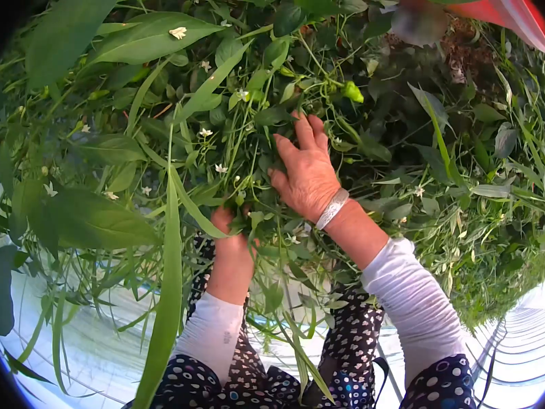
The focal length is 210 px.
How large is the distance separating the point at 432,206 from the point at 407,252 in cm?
11.4

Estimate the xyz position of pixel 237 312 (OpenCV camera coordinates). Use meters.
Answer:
(-0.054, 0.159, 0.278)

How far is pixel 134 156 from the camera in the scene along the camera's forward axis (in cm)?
15.4

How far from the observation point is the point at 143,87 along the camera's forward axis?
6.93 inches

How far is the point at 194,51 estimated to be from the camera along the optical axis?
264 mm

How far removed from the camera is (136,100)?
0.181 m

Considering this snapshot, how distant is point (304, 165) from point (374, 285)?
16.8cm

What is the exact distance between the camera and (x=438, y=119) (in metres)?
0.195

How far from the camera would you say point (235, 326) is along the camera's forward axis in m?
0.278

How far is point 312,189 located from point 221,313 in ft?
0.697

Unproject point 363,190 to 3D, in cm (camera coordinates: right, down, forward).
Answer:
(16.6, -2.6, 35.5)

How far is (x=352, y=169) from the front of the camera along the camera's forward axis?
0.368 meters

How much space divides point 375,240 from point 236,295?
0.211 m

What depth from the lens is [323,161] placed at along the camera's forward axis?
0.817 ft

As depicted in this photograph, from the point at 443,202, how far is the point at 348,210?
223mm

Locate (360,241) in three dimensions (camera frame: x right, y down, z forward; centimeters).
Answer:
(10.0, 4.2, 22.1)

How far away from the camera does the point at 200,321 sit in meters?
0.264
